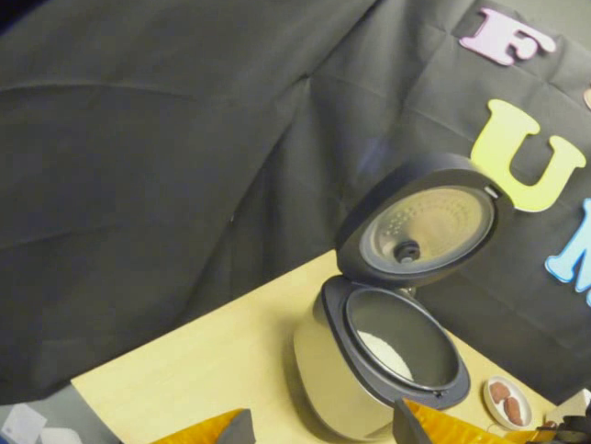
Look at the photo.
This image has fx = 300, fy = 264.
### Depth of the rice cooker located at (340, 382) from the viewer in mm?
313 mm

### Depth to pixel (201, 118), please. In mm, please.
733 mm

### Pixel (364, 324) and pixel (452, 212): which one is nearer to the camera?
pixel (452, 212)

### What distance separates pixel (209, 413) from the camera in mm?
321 mm

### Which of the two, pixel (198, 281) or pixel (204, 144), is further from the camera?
pixel (198, 281)

